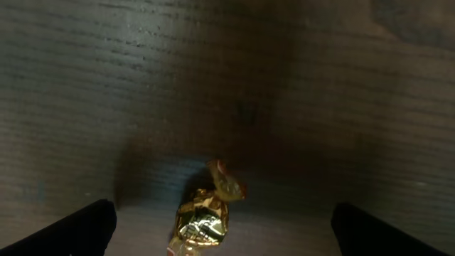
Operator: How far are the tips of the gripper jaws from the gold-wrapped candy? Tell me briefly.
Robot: From the fingertips, the distance to the gold-wrapped candy comes to 1.3 cm.
